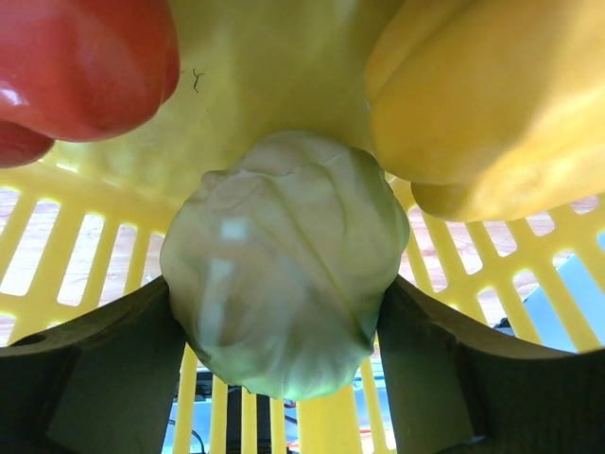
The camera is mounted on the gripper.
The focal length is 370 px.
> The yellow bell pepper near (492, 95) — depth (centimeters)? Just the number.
7.6
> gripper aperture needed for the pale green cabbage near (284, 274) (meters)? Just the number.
0.070
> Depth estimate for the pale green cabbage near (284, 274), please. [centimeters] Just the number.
10.3
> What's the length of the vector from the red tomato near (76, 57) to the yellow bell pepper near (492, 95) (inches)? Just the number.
3.3
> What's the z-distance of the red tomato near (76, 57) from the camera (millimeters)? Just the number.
70
